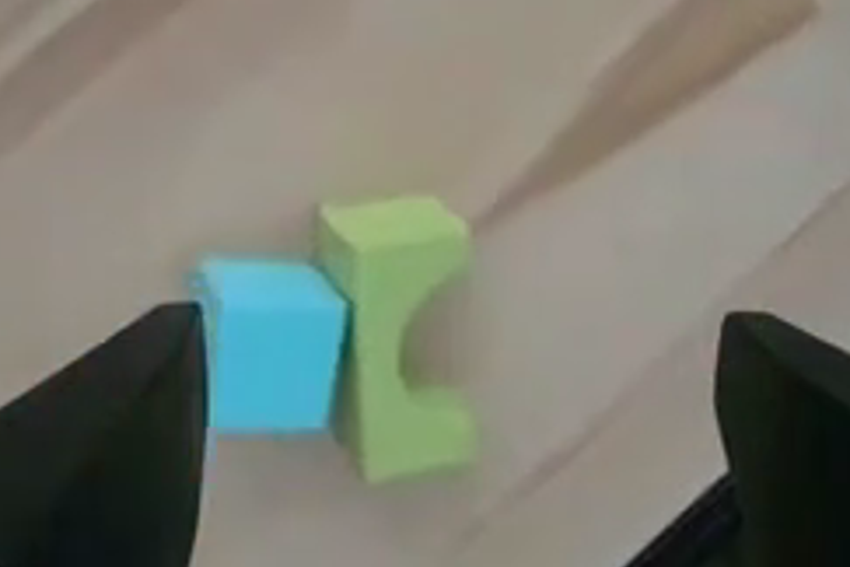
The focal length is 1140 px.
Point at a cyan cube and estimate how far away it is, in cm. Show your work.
Position in the image: (271, 344)
Edges: (269, 257), (269, 435)
Size in the image = 435 − 257 = 178 px
Actual size ≈ 4.2 cm
Depth = focal length × actual size / size in the image = 1140 × 4.2 / 178 = 26.9 cm
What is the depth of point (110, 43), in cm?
25.3
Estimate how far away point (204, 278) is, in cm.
26.8
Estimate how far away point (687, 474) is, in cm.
34.4
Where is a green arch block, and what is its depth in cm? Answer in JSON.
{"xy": [386, 334], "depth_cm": 26.3}
